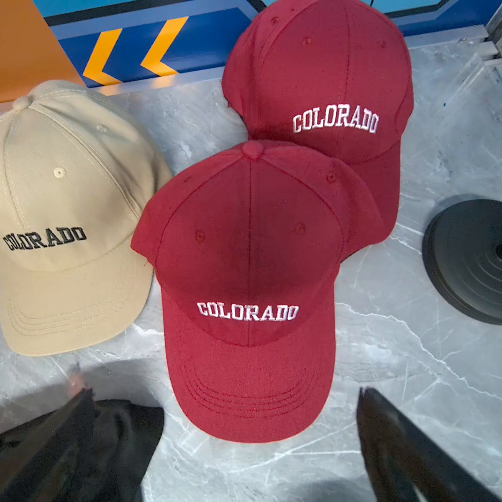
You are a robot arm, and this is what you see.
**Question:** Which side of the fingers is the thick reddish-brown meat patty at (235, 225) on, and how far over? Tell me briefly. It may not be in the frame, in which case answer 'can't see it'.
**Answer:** can't see it

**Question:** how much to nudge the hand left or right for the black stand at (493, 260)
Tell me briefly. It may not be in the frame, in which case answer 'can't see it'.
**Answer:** 9.6 in right or so.

